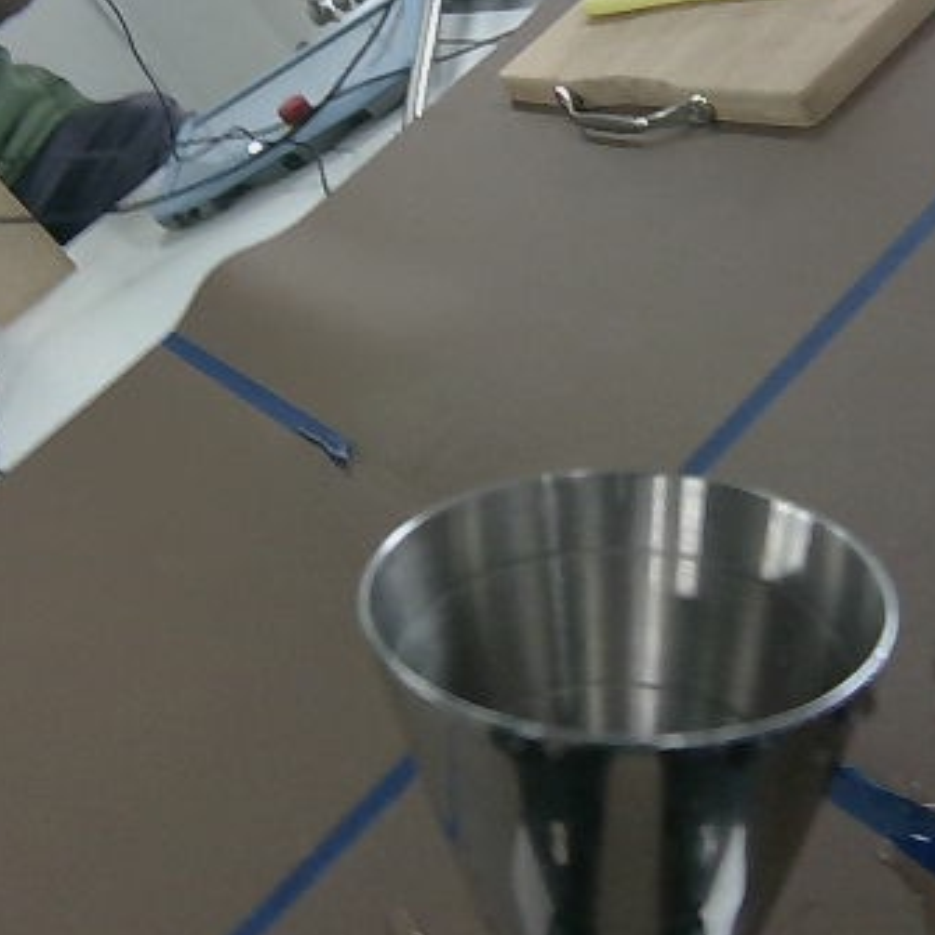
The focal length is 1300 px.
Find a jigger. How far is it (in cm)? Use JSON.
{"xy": [626, 660], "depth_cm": 18.8}
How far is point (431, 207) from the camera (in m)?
0.648
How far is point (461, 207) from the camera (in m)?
0.630
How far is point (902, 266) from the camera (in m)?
0.414
